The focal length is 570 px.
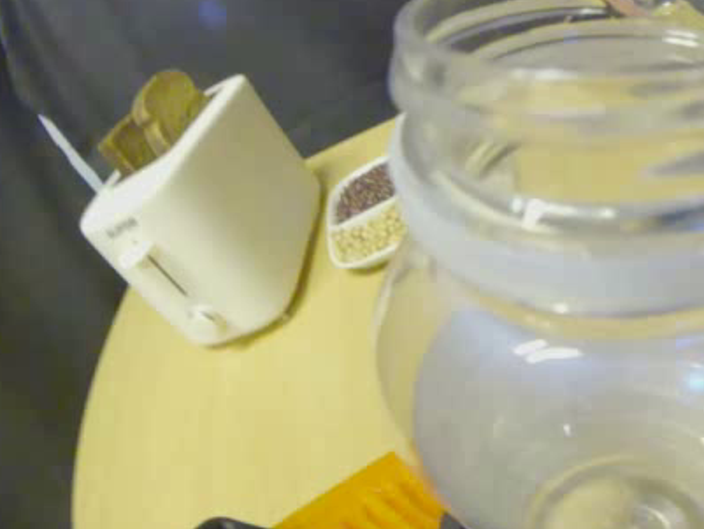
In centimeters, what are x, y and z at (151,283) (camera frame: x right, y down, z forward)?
(-16.5, 2.2, 44.2)

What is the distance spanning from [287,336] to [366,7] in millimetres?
505

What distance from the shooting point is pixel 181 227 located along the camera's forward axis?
15.96 inches

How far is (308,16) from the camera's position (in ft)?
2.337

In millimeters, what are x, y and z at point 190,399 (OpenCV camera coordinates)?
(-145, 124, 455)

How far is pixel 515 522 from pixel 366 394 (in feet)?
0.891

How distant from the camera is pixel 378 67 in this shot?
0.753 metres

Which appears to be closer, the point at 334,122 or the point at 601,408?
the point at 601,408

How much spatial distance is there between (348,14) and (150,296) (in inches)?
19.33

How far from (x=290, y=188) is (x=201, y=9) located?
39.7 centimetres

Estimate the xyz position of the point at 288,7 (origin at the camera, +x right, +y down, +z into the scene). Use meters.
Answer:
(-0.116, -0.370, 0.705)

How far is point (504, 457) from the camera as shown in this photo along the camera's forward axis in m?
0.084

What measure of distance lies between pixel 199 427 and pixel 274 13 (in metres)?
0.580

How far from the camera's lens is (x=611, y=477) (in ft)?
0.246

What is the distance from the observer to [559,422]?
0.255 ft

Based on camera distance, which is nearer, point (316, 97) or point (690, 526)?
point (690, 526)

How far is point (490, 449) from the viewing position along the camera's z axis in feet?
0.279

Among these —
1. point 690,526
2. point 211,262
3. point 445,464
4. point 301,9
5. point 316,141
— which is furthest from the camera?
point 316,141

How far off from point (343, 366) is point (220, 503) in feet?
0.483

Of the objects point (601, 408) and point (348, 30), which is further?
point (348, 30)

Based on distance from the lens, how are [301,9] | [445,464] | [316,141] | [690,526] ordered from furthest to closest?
[316,141] > [301,9] > [445,464] > [690,526]

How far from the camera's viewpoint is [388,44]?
73.0 centimetres

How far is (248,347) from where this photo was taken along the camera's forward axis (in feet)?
1.536
